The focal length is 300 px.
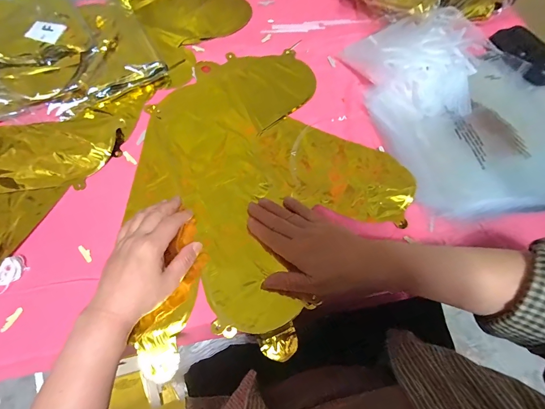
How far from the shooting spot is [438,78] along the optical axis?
44.1 centimetres

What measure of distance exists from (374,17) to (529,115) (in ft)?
0.89

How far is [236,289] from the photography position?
1.060ft

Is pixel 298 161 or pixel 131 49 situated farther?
pixel 131 49

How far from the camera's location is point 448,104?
1.440 ft

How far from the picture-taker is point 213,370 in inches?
18.37

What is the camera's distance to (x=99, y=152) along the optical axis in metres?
0.39

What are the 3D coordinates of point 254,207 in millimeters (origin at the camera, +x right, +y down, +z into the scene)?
(-25, 4, 377)

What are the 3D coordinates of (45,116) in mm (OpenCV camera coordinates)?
(-330, -128, 411)

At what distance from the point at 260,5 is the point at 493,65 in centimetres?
38.3

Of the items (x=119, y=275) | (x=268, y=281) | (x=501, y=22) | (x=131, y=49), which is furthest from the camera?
(x=501, y=22)

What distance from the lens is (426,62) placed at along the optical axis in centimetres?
44.7

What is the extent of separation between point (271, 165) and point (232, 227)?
10.5cm

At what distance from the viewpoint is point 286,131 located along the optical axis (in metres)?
0.45

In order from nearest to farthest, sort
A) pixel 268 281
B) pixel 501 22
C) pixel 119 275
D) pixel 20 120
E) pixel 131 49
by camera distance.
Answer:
1. pixel 119 275
2. pixel 268 281
3. pixel 20 120
4. pixel 131 49
5. pixel 501 22

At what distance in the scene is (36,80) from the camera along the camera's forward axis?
422mm

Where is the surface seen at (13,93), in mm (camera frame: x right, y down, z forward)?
(-363, -154, 393)

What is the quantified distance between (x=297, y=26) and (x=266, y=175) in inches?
11.56

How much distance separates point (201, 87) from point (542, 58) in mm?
474

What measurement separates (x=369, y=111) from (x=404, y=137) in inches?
2.87

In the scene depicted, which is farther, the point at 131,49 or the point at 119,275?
the point at 131,49

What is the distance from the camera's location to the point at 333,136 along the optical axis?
1.434ft

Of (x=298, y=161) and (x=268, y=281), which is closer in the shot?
(x=268, y=281)
